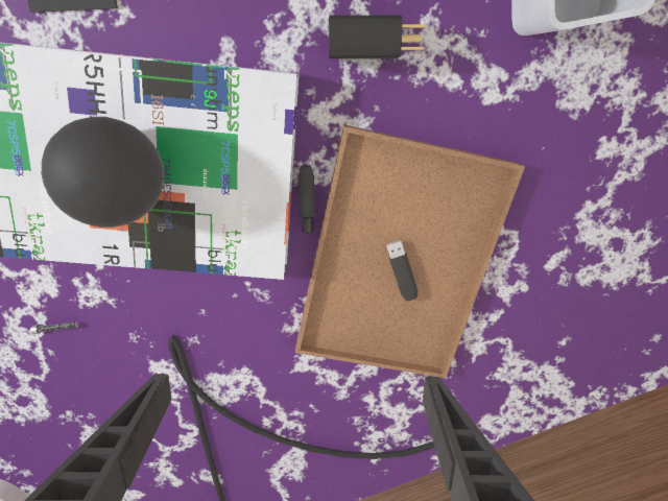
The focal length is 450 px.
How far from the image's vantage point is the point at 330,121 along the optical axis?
1.075 ft

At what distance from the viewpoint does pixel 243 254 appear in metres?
0.333

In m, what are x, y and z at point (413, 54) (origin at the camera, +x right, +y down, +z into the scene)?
(0.055, -0.136, 0.312)

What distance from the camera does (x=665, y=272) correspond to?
37.9 centimetres

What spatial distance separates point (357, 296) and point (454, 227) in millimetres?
98

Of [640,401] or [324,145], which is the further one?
[640,401]

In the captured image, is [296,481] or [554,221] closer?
[554,221]

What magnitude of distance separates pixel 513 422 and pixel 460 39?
0.349 meters

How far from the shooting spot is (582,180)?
34.8 centimetres

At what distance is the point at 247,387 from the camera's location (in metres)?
0.416

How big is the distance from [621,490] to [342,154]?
1.519 m

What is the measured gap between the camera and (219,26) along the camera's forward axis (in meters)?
0.303

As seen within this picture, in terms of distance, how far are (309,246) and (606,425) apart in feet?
4.112

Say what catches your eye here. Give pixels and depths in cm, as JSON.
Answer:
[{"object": "ball", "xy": [102, 171], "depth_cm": 24.5}, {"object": "plug", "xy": [306, 197], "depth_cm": 33.6}, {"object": "charger", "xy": [368, 37], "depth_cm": 27.2}, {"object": "USB stick", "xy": [402, 270], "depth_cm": 35.9}, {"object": "book", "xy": [195, 139], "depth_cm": 30.1}, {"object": "tray", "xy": [435, 236], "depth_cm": 36.0}]

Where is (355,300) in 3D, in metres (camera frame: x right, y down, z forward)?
(0.018, 0.042, 0.380)

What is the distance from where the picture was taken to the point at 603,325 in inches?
15.65

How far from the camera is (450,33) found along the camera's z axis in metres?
0.307

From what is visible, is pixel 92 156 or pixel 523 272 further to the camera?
pixel 523 272
